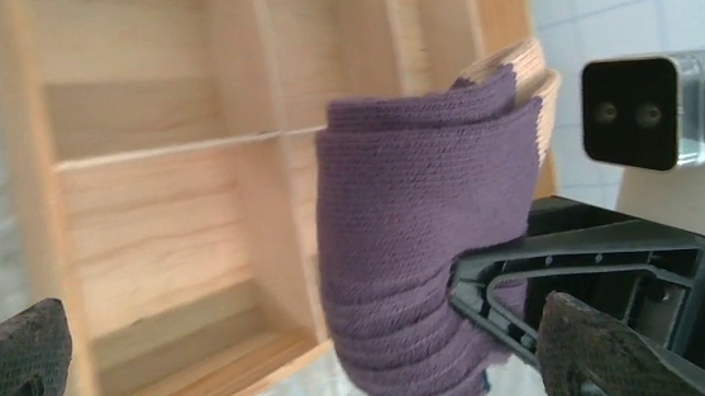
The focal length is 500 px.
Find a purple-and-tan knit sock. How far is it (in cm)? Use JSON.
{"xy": [428, 179], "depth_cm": 12.8}
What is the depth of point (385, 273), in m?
0.133
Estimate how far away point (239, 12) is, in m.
0.256
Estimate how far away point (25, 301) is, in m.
0.208
